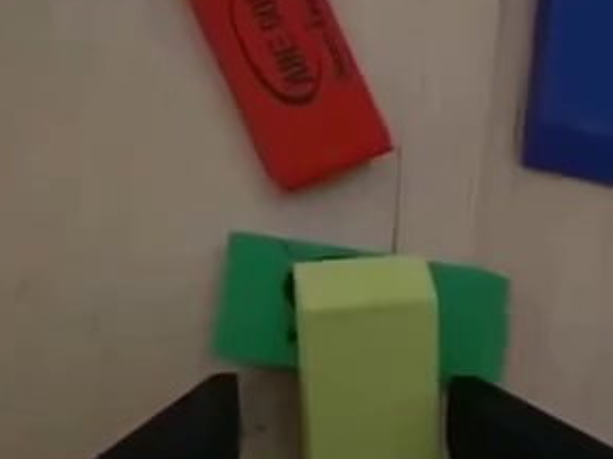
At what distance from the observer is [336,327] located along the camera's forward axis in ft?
0.315

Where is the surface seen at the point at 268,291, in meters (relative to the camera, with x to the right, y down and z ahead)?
(-0.006, 0.010, 0.105)

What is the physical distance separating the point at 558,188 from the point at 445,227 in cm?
2.2

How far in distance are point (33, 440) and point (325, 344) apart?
0.046m

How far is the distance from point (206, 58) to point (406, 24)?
3.5cm

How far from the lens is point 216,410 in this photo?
89 mm

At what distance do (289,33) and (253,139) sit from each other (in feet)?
0.060

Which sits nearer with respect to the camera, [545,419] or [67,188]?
[545,419]

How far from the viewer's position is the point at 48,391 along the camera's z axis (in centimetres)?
10.0

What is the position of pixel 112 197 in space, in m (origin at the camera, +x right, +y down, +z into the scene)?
(-0.030, -0.005, 0.108)

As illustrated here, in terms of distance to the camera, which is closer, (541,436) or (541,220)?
(541,436)

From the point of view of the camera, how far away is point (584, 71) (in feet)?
0.396

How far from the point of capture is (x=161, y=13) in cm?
11.5

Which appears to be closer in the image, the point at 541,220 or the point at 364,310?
the point at 364,310

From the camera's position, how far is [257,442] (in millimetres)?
105

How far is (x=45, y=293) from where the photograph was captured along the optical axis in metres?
0.103

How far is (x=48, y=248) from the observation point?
4.12 inches

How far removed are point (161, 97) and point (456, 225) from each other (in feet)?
0.173

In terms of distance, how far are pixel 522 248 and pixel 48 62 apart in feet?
0.272

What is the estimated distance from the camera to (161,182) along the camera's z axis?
11.0 cm

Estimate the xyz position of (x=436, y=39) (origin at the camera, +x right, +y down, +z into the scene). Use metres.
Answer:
(0.022, -0.033, 0.123)
